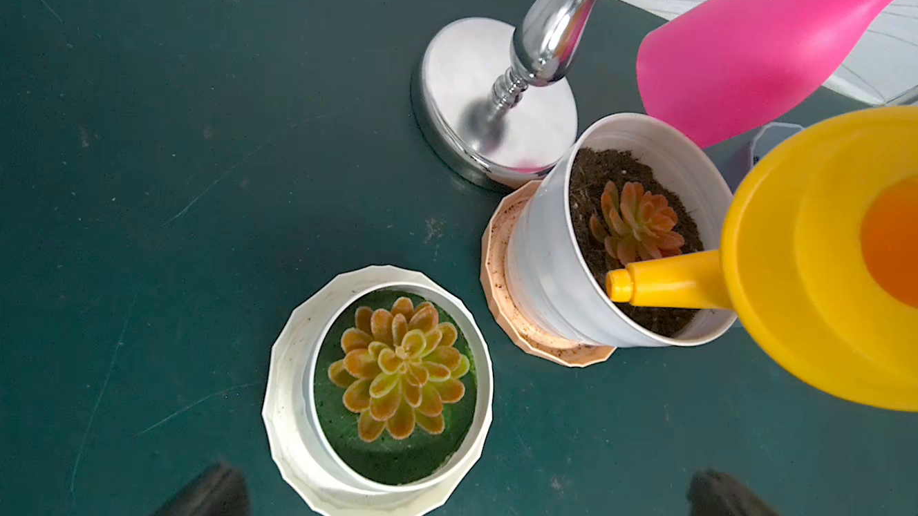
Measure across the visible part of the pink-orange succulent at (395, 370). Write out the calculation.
True size ~ 5.9 cm
Edges: (337, 385), (463, 354)
Apparent size = sqrt((463 - 337)**2 + (385 - 354)**2) = 130 px
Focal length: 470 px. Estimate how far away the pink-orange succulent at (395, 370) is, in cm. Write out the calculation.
Distance from the camera = focal length * true size / apparent size = 470 * 5.9 / 130 = 21.3 cm
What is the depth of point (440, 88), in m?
0.358
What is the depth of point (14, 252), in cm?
23.9
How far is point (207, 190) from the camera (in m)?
0.286
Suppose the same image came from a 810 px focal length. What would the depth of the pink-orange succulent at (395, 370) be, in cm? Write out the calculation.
Distance from the camera = focal length * true size / apparent size = 810 * 5.9 / 130 = 36.8 cm
